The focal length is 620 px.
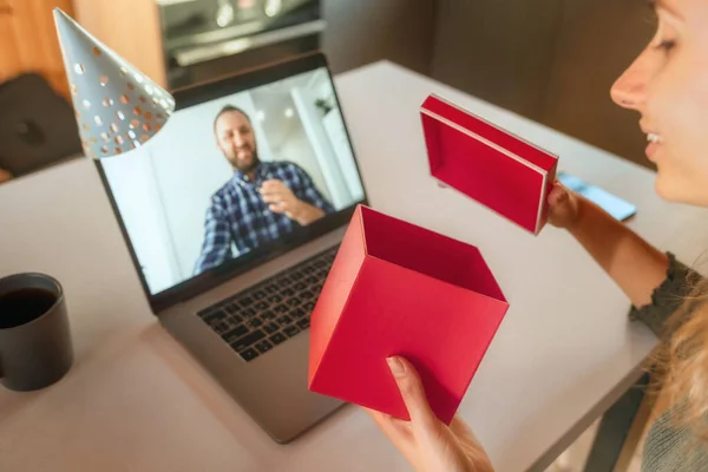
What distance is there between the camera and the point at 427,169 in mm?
1040

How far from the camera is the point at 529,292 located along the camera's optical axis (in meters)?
0.79

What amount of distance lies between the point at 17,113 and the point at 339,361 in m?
1.14

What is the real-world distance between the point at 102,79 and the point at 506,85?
2.22m

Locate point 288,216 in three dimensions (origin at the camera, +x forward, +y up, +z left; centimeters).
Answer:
(81, 3, 9)

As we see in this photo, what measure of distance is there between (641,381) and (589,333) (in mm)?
117

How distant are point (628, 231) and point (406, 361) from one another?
43 centimetres

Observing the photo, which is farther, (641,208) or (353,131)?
(353,131)

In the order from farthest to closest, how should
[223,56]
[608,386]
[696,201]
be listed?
[223,56], [608,386], [696,201]

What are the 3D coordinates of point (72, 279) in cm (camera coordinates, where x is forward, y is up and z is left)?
(78, -5, 36)

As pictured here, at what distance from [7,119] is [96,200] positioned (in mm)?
542

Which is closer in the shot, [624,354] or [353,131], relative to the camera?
[624,354]

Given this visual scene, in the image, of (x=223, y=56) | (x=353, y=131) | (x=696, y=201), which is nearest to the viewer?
(x=696, y=201)

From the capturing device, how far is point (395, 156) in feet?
3.52

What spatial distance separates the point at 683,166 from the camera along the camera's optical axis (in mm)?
531

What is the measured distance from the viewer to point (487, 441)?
61 cm

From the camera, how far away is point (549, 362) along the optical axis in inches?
27.2

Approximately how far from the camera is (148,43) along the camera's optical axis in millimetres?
1962

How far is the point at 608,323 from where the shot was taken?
0.75 metres

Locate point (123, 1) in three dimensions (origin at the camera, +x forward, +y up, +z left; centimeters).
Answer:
(188, 71, 70)

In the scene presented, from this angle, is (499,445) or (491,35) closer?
(499,445)

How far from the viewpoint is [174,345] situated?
693mm

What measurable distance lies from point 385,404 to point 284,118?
406 millimetres
